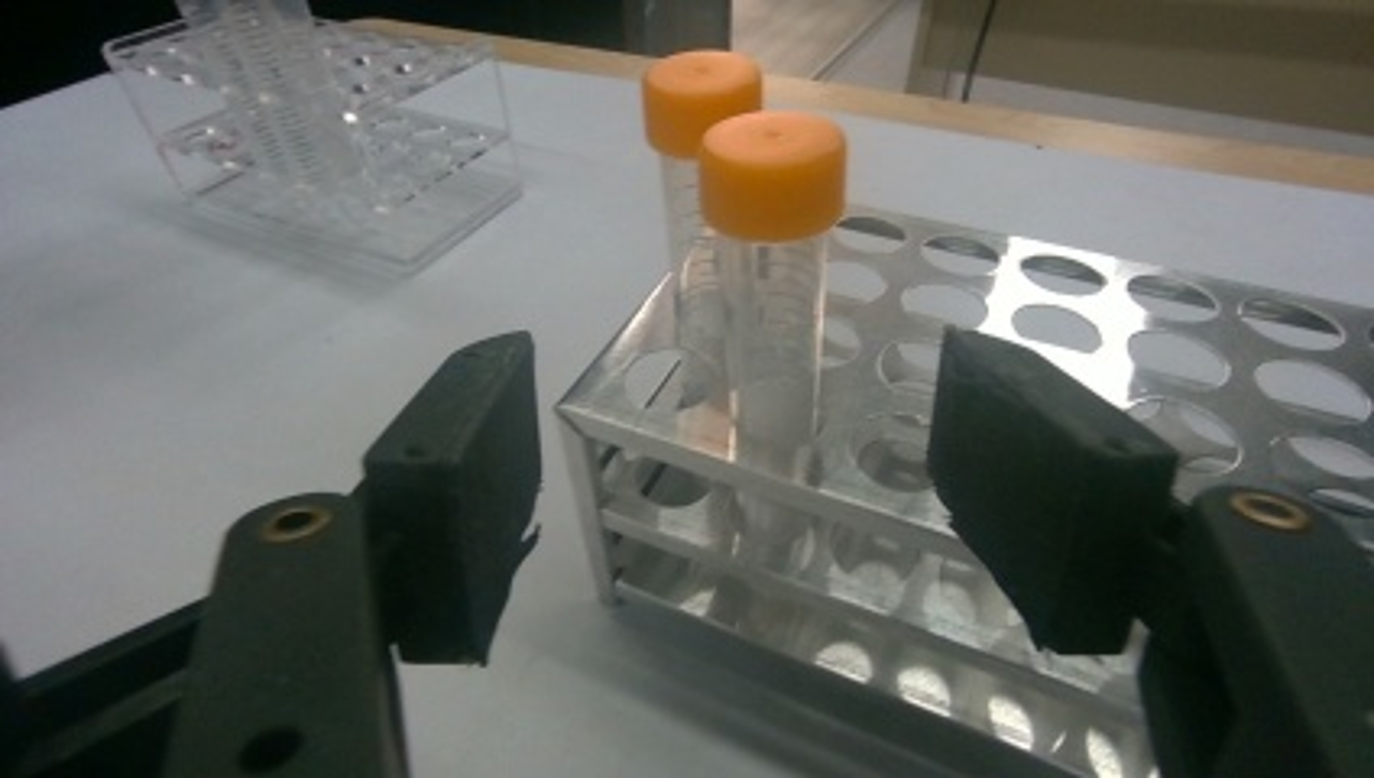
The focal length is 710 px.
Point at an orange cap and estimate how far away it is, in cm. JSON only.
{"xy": [704, 85], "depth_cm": 11.5}
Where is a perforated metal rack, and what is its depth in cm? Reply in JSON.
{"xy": [1233, 364], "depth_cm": 14.1}
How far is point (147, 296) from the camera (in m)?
0.29
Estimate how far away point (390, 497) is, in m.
0.07
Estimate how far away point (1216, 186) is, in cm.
34.6
